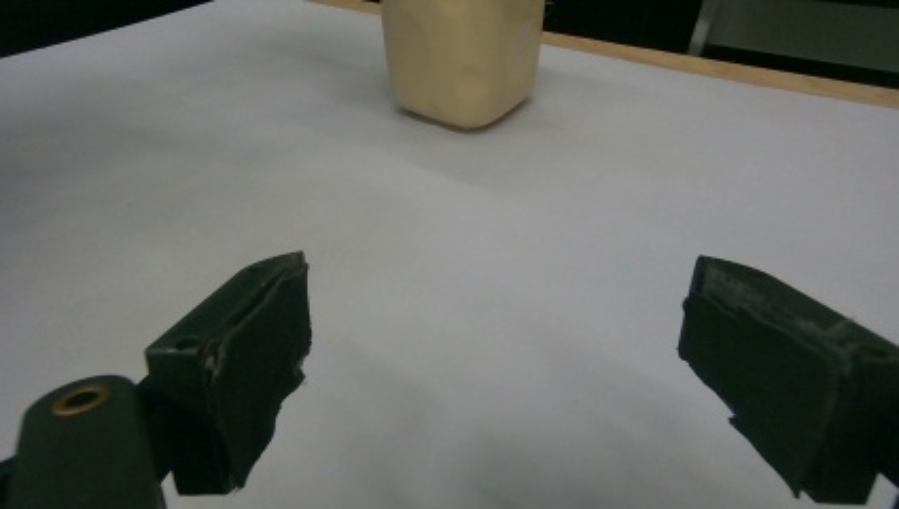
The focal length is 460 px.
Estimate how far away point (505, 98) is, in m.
0.29
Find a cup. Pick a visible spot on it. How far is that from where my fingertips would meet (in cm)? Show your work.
Where the fingertips would meet: pixel (485, 281), depth ≈ 11.2 cm
Cup: pixel (463, 51), depth ≈ 25.7 cm
Forward = object depth − fingertip depth = 25.7 − 11.2 = 14.5 cm
Right of the fingertips ≈ -0.1 cm
Down from the fingertips ≈ -12.0 cm
Distance = √(forward² + right² + down²) = √(14.5² + (-0.1)² + (-12.0)²) = 18.8 cm
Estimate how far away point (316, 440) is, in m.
0.15
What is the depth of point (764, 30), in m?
1.38
